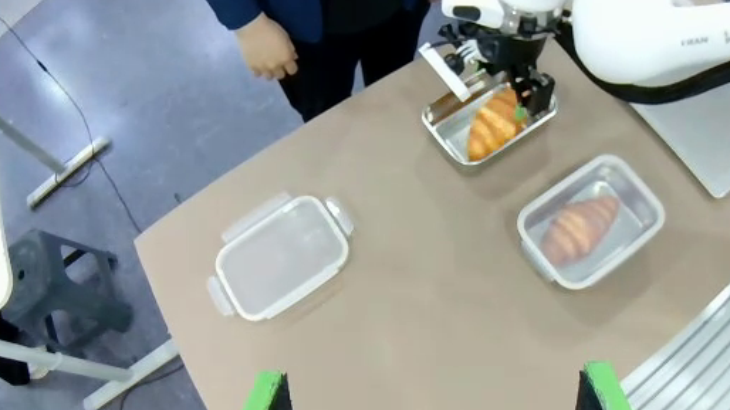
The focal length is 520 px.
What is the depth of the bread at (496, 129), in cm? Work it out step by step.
True size ≈ 6.5 cm
Opposite edges: (477, 110), (509, 142)
Size in the image = sqrt((509 - 477)^2 + (142 - 110)^2) = 45 px
Depth = focal length * true size / size in the image = 520 * 6.5 / 45 = 75.1 cm
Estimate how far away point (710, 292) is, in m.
0.683
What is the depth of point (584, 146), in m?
0.772
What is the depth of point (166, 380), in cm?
152.3
